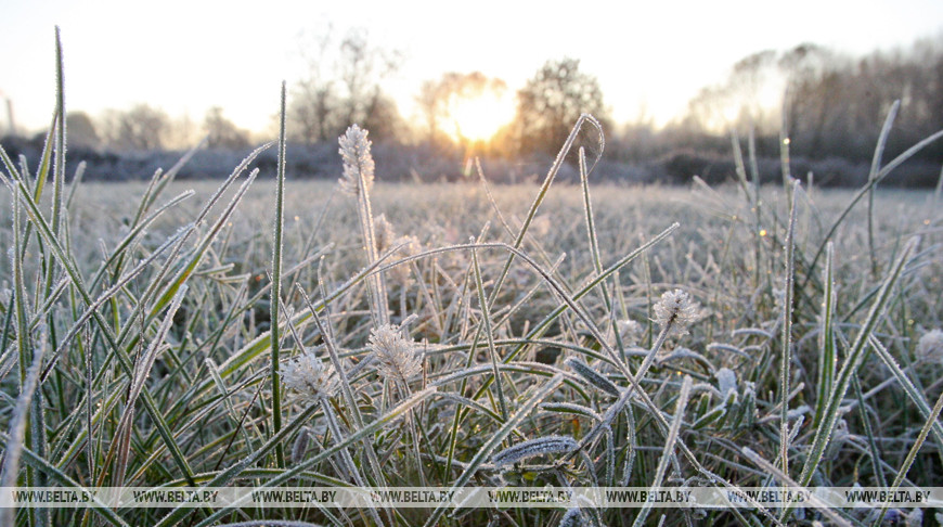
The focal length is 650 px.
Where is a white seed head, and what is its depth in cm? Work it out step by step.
Pixel: (356, 161)
Opposite edges: (354, 125), (357, 194)
Size in the image = sqrt((357 - 354)^2 + (194 - 125)^2) = 69 px
Actual size: about 2.4 cm
Distance = focal length * actual size / size in the image = 650 * 2.4 / 69 = 22.6 cm
